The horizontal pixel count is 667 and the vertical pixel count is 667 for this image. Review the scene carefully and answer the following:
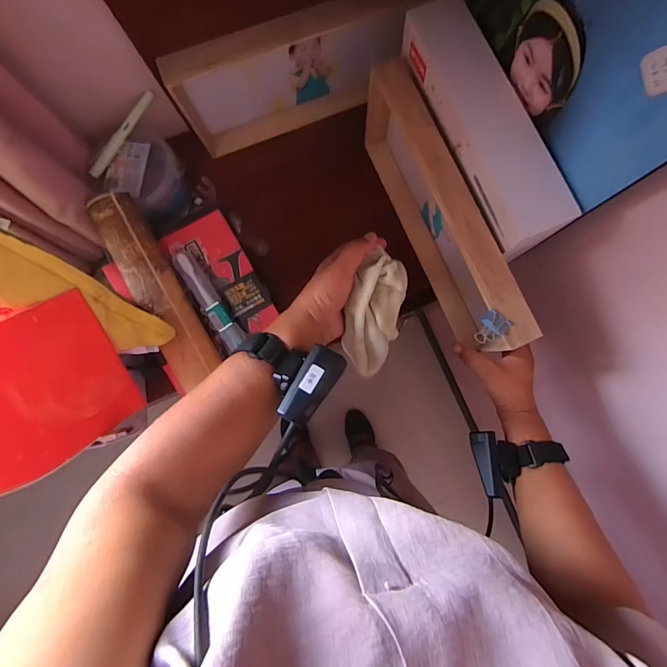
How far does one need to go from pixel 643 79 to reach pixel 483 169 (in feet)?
0.514

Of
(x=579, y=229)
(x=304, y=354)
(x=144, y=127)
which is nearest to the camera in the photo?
(x=304, y=354)

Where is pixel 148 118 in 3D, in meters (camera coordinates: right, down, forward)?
(-0.250, -0.294, 0.508)

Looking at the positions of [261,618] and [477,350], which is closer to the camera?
[261,618]

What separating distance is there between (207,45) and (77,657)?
0.559m

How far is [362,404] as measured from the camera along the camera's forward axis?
1.358 meters

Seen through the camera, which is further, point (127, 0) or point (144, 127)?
point (144, 127)

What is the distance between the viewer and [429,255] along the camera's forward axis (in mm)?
573

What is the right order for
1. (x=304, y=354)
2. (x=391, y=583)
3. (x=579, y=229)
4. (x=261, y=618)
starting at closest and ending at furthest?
(x=261, y=618)
(x=391, y=583)
(x=304, y=354)
(x=579, y=229)

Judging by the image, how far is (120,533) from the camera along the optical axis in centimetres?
25.9

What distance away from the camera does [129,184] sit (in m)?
0.523

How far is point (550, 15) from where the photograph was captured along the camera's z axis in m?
0.288

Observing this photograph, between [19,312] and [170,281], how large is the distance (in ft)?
0.537

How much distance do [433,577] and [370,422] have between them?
114.1cm

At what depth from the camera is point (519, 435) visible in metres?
0.453

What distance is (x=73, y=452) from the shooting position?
45.1cm

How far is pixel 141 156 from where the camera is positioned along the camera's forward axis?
527mm

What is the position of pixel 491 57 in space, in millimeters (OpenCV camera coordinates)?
(166, -290, 363)

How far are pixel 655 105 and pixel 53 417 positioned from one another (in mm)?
598

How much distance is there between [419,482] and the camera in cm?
136.0

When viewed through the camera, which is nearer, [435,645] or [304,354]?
[435,645]

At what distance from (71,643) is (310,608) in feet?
0.359

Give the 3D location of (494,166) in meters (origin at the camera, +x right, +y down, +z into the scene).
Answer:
(0.170, -0.177, 0.377)
